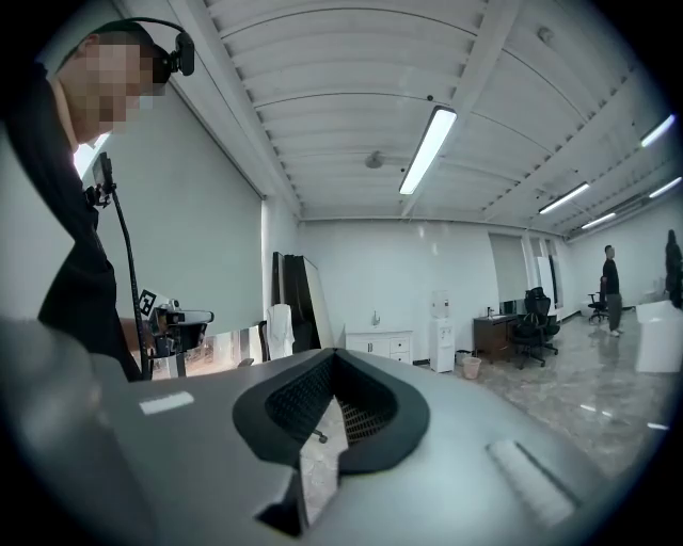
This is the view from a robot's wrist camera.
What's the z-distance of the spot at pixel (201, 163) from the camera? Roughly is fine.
Estimated at 1.0 m.
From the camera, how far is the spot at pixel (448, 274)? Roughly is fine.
Close to 2.8 m.
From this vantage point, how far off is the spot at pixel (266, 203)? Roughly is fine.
Depth: 2.1 m.
